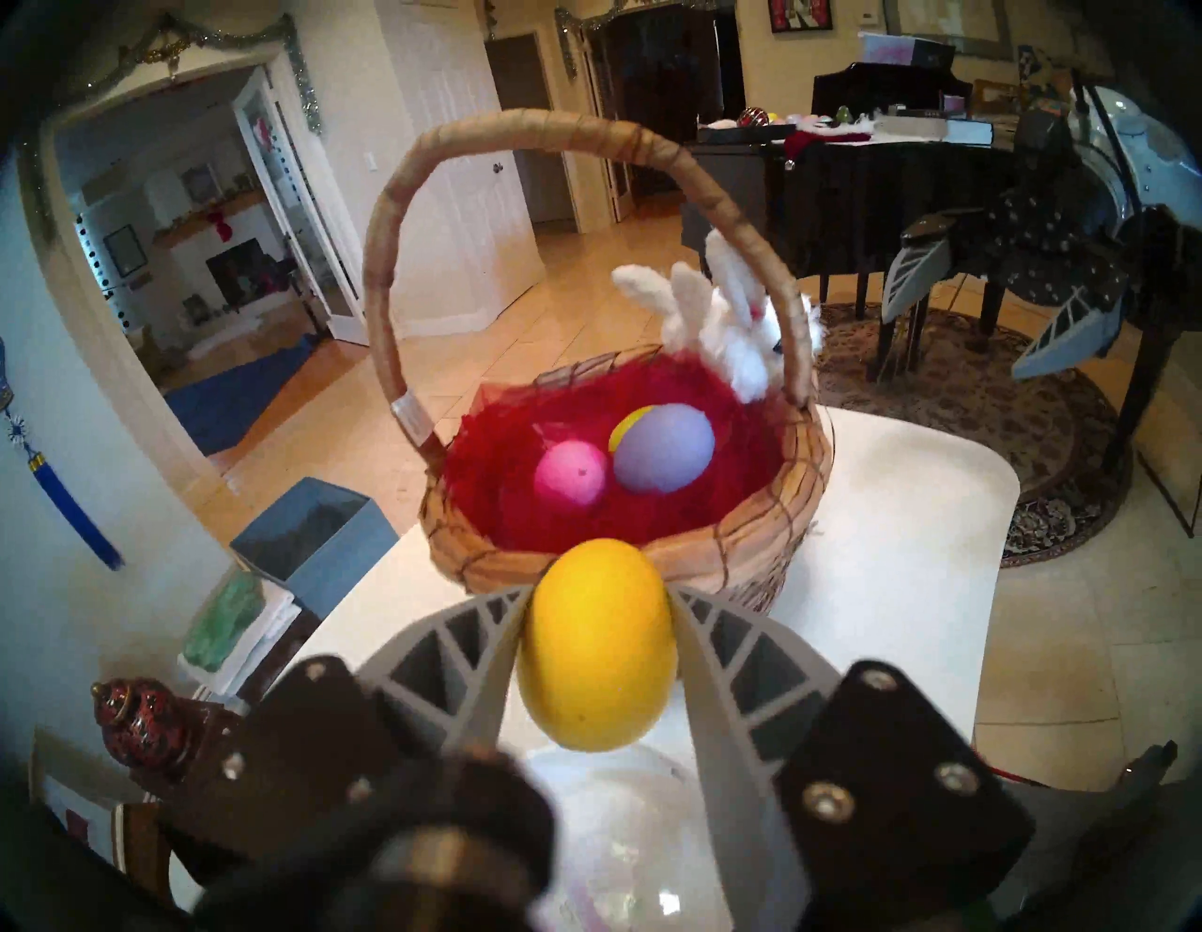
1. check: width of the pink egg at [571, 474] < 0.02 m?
Nope.
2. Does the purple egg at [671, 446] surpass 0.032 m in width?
Yep.
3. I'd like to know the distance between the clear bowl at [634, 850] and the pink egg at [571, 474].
Roughly 0.186 m.
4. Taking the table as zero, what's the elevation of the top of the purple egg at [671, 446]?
Roughly 0.157 m.
